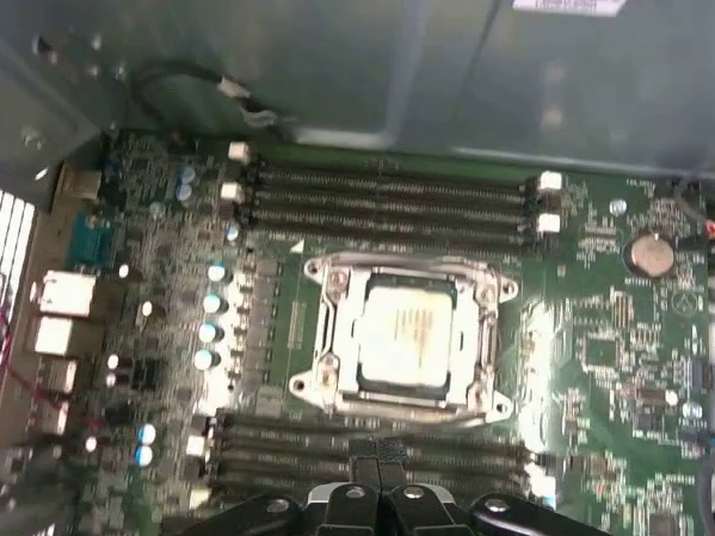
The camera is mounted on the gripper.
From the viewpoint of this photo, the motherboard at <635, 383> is 0.223 meters away.
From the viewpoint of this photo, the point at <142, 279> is 0.231 meters away.
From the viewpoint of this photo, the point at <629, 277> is 0.232 meters away.
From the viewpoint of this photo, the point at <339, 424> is 0.217 meters away.
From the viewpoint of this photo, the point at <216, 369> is 0.223 meters away.
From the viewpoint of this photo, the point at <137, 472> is 0.214 meters away.
